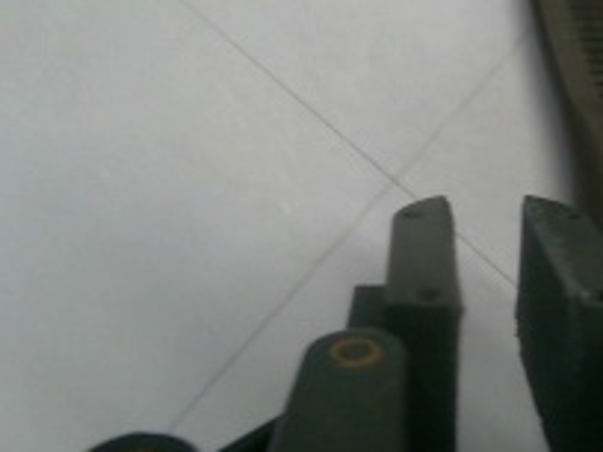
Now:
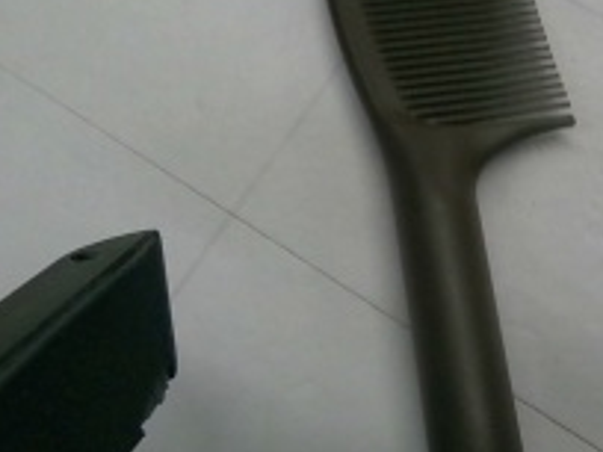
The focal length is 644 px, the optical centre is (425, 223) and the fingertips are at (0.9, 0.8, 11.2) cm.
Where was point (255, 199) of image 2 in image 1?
[420, 168]
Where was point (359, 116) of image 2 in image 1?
[543, 96]
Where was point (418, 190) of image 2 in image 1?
out of view
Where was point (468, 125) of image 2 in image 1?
out of view
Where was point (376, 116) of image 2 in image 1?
[566, 100]
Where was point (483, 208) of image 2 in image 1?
out of view
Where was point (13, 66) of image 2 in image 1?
out of view
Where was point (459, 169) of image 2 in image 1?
out of view
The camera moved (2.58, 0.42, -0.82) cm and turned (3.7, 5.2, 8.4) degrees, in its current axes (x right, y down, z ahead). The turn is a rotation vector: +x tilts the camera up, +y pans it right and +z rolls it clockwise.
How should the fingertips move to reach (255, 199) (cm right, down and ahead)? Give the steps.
In image 1: (420, 168)
Lens distortion: small
Corrected for the turn = (420, 168) rotated by (-3.7, -5.2, -8.4) degrees = (357, 215)
Shift in x = 357 - 255 = 102 px
Pixels from centre = 357 - 425 = -68 px
Depth = (focal length × move right - pixels from centre × move ahead) / shift = (644 × 2.58 - (-68) × (-0.82)) / 102 = (1661.52 - 55.76) / 102 = 1605.76 / 102 = 15.7 cm
Right of the camera = (x - centre x) × depth / focal length = (255 - 425) × 15.7 / 644 = -4.1 cm
Down from the camera = (y - centre y) × depth / focal length = (199 - 223) × 15.7 / 644 = -0.6 cm
From the fingertips = (right, down, depth) - fingertips = (-4.1, -0.6, 15.7) - (0.9, 0.8, 11.2) = (-5.0, -1.4, 4.5) cm
Between the fingers? no
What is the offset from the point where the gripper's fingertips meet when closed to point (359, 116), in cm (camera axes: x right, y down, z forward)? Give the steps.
In image 1: (543, 96)
Lens distortion: small
Corrected for the turn = (543, 96) rotated by (-3.7, -5.2, -8.4) degrees = (466, 129)
Shift in x = 466 - 359 = 107 px
Pixels from centre = 466 - 425 = 41 px
Depth = (focal length × move right - pixels from centre × move ahead) / shift = (644 × 2.58 - 41 × (-0.82)) / 107 = (1661.52 - (-33.62)) / 107 = 1695.14 / 107 = 15.8 cm
Right of the camera = (x - centre x) × depth / focal length = (359 - 425) × 15.8 / 644 = -1.6 cm
Down from the camera = (y - centre y) × depth / focal length = (116 - 223) × 15.8 / 644 = -2.6 cm
From the fingertips = (right, down, depth) - fingertips = (-1.6, -2.6, 15.8) - (0.9, 0.8, 11.2) = (-2.5, -3.4, 4.6) cm
Between the fingers? no
